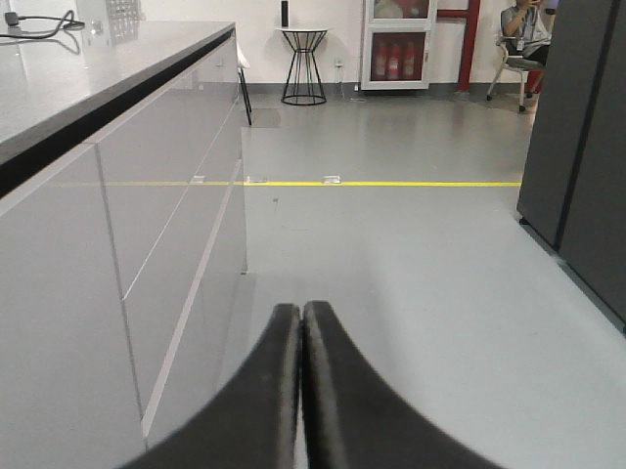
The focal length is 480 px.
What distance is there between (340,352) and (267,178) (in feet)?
9.278

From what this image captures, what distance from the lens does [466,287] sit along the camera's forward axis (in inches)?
72.19

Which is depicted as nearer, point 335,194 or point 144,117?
point 144,117

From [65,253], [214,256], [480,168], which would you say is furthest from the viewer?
[480,168]

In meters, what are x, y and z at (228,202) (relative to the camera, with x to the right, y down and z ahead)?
(-0.204, -0.029, 1.374)

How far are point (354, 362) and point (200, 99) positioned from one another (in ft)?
3.138

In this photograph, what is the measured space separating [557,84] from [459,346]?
117.3 cm

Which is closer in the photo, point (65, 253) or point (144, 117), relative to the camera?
point (65, 253)

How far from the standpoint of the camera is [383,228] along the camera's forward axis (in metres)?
2.281

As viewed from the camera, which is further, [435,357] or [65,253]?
[435,357]

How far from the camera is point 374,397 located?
8.1 cm

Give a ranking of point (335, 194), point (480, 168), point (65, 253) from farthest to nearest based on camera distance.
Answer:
point (480, 168)
point (335, 194)
point (65, 253)

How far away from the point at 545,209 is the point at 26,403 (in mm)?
2136

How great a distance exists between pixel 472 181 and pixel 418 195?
437 millimetres

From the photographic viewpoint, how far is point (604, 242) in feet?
5.498

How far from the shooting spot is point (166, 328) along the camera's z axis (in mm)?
752

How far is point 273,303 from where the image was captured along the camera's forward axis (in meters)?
1.725

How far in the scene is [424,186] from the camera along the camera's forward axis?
278.5cm

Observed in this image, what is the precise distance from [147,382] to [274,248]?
143.3 centimetres

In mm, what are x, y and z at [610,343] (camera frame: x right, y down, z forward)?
(990, 416, 1551)

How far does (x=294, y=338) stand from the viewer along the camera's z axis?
10.4cm

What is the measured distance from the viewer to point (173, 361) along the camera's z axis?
31.14 inches

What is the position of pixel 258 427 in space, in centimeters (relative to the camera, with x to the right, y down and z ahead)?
(-0.6, 3.2, 7.3)
